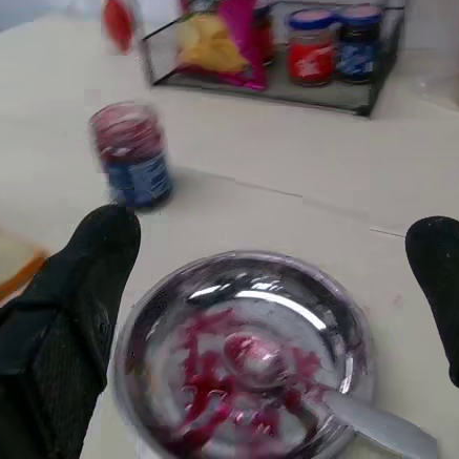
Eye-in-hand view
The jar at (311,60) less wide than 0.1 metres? yes
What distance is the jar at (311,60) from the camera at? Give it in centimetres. 50.2 centimetres, roughly.
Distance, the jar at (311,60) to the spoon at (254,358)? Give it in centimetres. My estimate is 38.5 centimetres.
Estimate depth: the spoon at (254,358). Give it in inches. 9.3 inches, roughly.
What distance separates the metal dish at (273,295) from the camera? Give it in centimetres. 26.5 centimetres from the camera.
